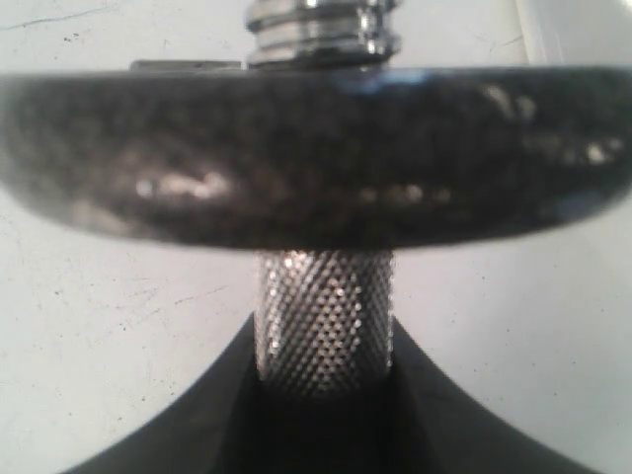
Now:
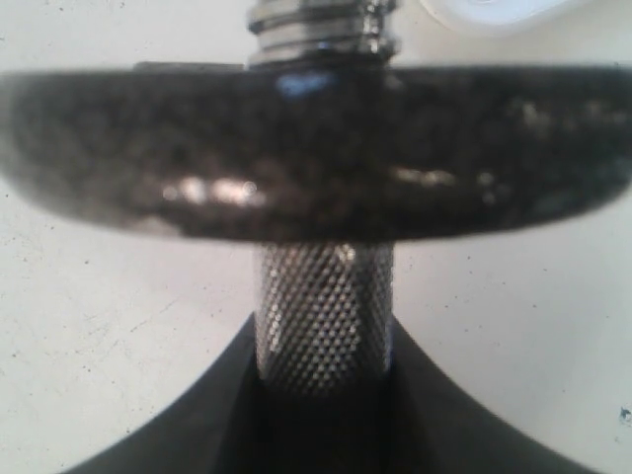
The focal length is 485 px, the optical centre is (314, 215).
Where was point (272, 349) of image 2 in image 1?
moved
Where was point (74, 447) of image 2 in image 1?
[87, 399]
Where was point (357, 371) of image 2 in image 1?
moved
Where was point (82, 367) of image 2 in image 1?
[119, 324]
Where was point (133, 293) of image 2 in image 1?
[188, 268]
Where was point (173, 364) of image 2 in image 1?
[205, 347]
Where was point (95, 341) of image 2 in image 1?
[138, 302]
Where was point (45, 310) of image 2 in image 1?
[101, 258]
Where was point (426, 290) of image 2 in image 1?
[460, 349]
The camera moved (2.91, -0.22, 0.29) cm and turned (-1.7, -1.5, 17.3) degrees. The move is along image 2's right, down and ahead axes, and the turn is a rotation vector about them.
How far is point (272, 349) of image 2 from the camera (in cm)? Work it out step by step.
Match in image 1: it moved, so can't triangulate
Estimated depth ~ 8.6 cm
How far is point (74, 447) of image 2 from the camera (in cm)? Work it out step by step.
Match in image 1: (87, 399)
Lens distortion: small
Corrected for the turn = (87, 399) rotated by (1.7, 1.5, -17.3) degrees = (166, 437)
Parallax in x = 166 - 74 = 92 px
Pixels from centre = 166 - 314 = -148 px
Depth = (focal length * move right - pixels from centre * move ahead) / parallax = (485 * 2.91 - (-148) * 0.29) / 92 = (1411.35 - (-42.92)) / 92 = 1454.27 / 92 = 15.8 cm
